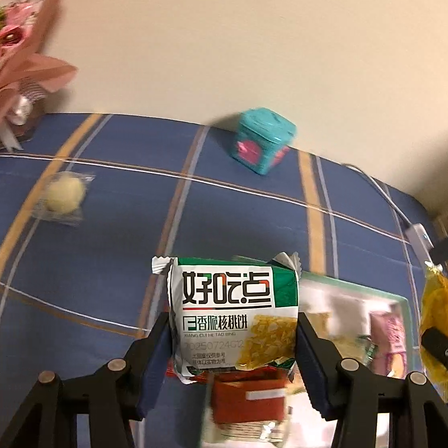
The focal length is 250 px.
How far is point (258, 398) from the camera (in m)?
0.197
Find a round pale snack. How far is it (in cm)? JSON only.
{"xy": [64, 191], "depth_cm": 25.5}
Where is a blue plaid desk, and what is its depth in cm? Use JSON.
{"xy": [70, 259], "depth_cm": 25.7}
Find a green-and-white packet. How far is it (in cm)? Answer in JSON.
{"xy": [235, 316], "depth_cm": 10.4}
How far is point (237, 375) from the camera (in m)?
0.213
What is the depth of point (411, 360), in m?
0.271
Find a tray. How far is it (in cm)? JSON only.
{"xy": [402, 303], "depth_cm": 32.0}
